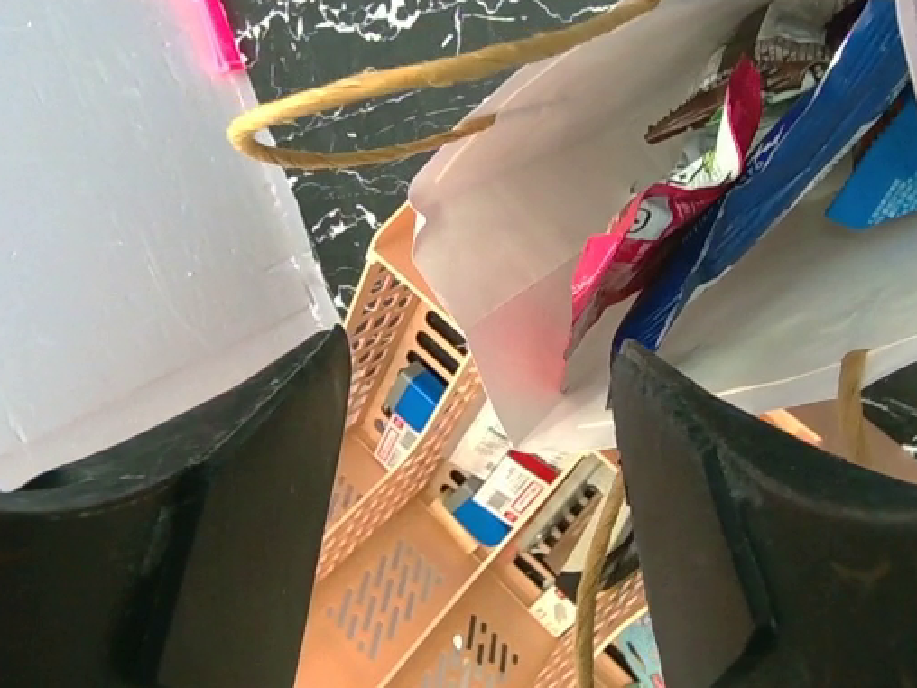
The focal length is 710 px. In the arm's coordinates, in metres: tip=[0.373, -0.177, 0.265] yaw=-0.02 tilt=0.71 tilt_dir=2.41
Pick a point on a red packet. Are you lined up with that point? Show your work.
Red packet: pixel (645, 235)
Spot straight below the gripper: (575, 279)
Error right in the picture ≈ 0.010 m
Error up in the picture ≈ 0.008 m
Picture right, in the arm's axes = (cos(yaw), sin(yaw)) = (cos(-0.02), sin(-0.02)) = (1.000, -0.020)
Picture up, in the arm's axes = (-sin(yaw), cos(yaw)) = (0.020, 1.000)
Move = error right × picture right + error up × picture up = 0.010 × (1.000, -0.020) + 0.008 × (0.020, 1.000) = (0.010, 0.008) m
Goal = tip + move = (0.373, -0.177) + (0.010, 0.008) = (0.383, -0.169) m
Distance to move = √(0.010² + 0.008²) = 0.013 m
Lined up (within 0.02 m)? 0.013 < 0.02, so yes
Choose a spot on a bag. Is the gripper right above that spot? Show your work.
Bag: pixel (518, 188)
Spot straight below the gripper: (575, 279)
Error right in the picture ≈ -0.048 m
Error up in the picture ≈ 0.002 m
Picture right, in the arm's axes = (cos(yaw), sin(yaw)) = (cos(-0.02), sin(-0.02)) = (1.000, -0.020)
Picture up, in the arm's axes = (-sin(yaw), cos(yaw)) = (0.020, 1.000)
Move = error right × picture right + error up × picture up = -0.048 × (1.000, -0.020) + 0.002 × (0.020, 1.000) = (-0.048, 0.003) m
Goal = tip + move = (0.373, -0.177) + (-0.048, 0.003) = (0.325, -0.174) m
Distance to move = √((-0.048)² + 0.003²) = 0.048 m
Lined up (within 0.02 m)? 0.048 ≥ 0.02, so no
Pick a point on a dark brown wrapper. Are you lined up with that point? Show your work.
Dark brown wrapper: pixel (771, 64)
Spot straight below the gripper: (575, 279)
Error right in the picture ≈ 0.021 m
Error up in the picture ≈ 0.045 m
Picture right, in the arm's axes = (cos(yaw), sin(yaw)) = (cos(-0.02), sin(-0.02)) = (1.000, -0.020)
Picture up, in the arm's axes = (-sin(yaw), cos(yaw)) = (0.020, 1.000)
Move = error right × picture right + error up × picture up = 0.021 × (1.000, -0.020) + 0.045 × (0.020, 1.000) = (0.022, 0.045) m
Goal = tip + move = (0.373, -0.177) + (0.022, 0.045) = (0.395, -0.132) m
Distance to move = √(0.022² + 0.045²) = 0.050 m
Lined up (within 0.02 m)? 0.050 ≥ 0.02, so no
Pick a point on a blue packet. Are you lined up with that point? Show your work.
Blue packet: pixel (789, 154)
Spot straight below the gripper: (575, 279)
Error right in the picture ≈ 0.039 m
Error up in the picture ≈ 0.031 m
Picture right, in the arm's axes = (cos(yaw), sin(yaw)) = (cos(-0.02), sin(-0.02)) = (1.000, -0.020)
Picture up, in the arm's axes = (-sin(yaw), cos(yaw)) = (0.020, 1.000)
Move = error right × picture right + error up × picture up = 0.039 × (1.000, -0.020) + 0.031 × (0.020, 1.000) = (0.040, 0.030) m
Goal = tip + move = (0.373, -0.177) + (0.040, 0.030) = (0.413, -0.147) m
Distance to move = √(0.040² + 0.030²) = 0.050 m
Lined up (within 0.02 m)? 0.050 ≥ 0.02, so no
